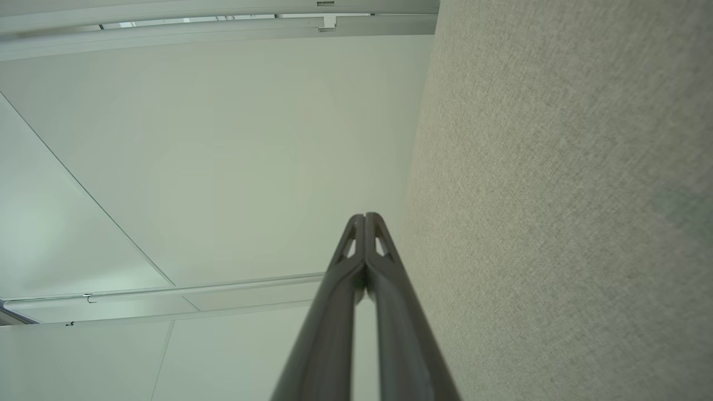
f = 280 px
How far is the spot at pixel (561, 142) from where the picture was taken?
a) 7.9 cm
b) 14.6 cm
b) 14.6 cm
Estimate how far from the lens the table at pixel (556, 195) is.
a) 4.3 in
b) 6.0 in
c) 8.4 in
b) 6.0 in
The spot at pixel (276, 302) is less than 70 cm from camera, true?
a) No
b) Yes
a) No
